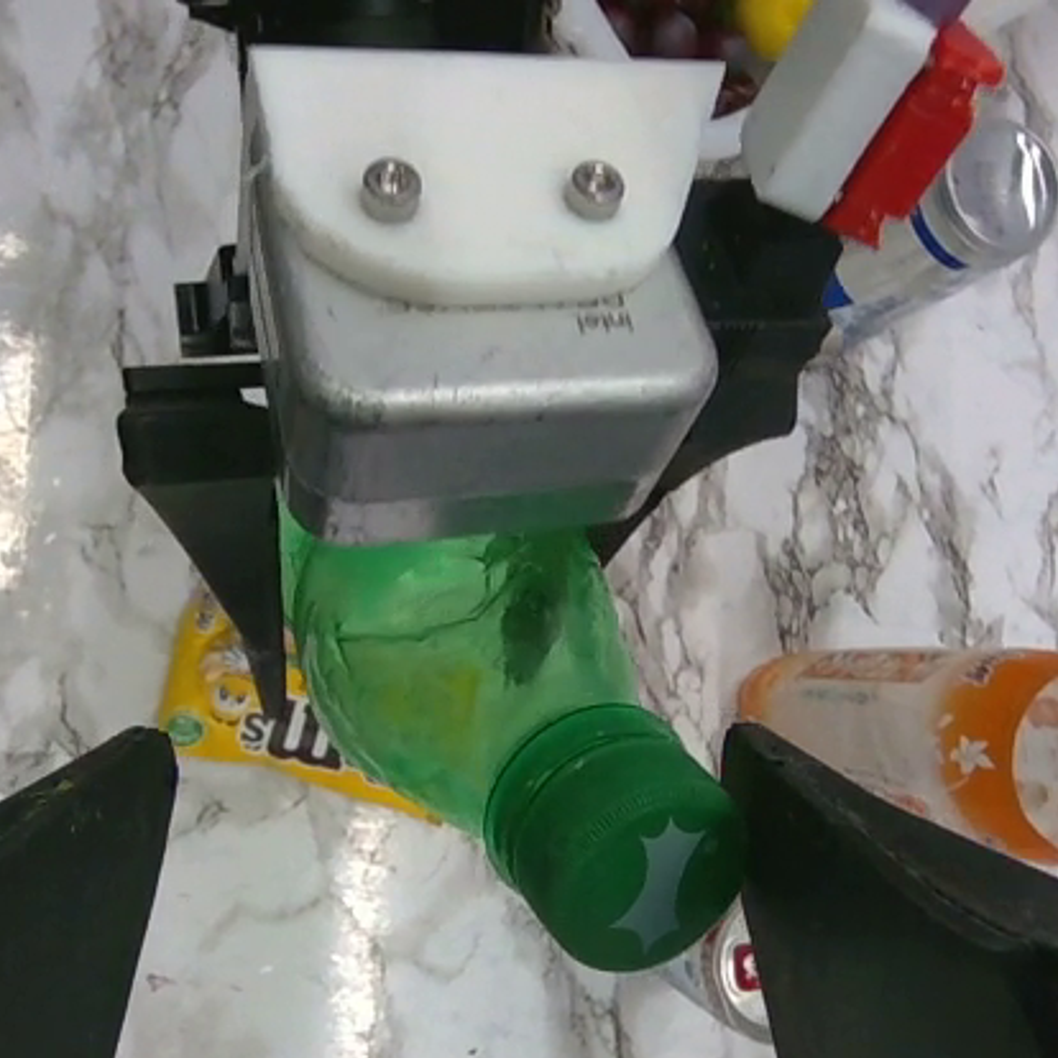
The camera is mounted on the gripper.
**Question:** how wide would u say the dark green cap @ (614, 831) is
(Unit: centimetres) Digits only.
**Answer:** 3.4

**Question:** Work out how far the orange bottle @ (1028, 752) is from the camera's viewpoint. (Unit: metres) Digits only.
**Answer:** 0.286

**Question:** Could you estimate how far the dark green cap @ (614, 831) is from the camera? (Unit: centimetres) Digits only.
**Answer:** 12.1

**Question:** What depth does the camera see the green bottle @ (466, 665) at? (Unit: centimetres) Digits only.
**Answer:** 15.1

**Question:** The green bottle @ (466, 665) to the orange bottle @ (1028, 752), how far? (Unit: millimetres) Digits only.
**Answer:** 212

